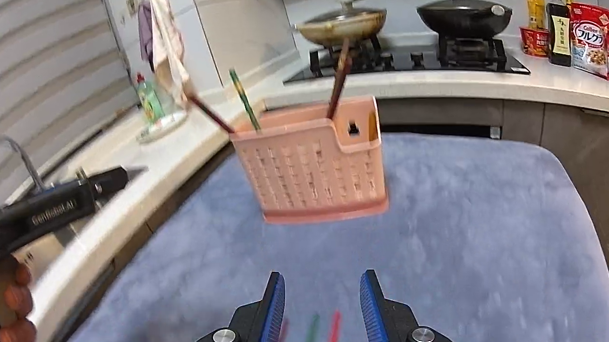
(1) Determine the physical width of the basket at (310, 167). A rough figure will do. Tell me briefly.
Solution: About 18 centimeters.
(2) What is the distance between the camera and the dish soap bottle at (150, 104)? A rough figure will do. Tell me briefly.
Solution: Depth: 94 centimeters.
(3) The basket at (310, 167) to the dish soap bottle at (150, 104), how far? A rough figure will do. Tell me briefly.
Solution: Estimated: 94 centimeters.
